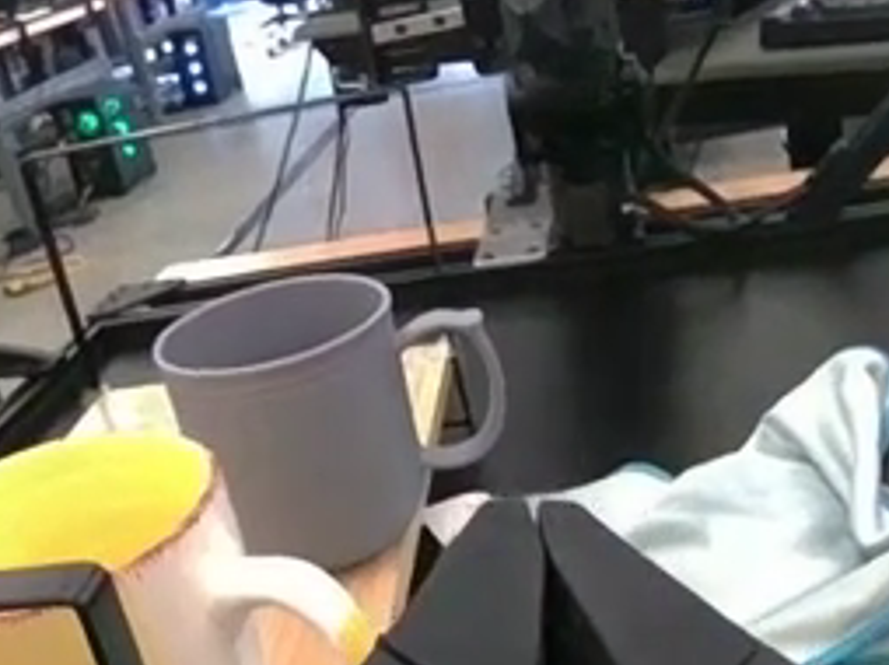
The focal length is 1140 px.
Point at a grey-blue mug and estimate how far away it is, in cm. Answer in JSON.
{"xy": [334, 435], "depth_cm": 39.3}
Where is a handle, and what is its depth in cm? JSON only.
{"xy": [271, 579], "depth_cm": 26.8}
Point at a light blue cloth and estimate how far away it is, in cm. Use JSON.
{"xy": [817, 551], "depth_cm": 42.2}
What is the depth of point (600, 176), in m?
0.76
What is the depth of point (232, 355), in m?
0.44
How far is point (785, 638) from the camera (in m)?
0.38
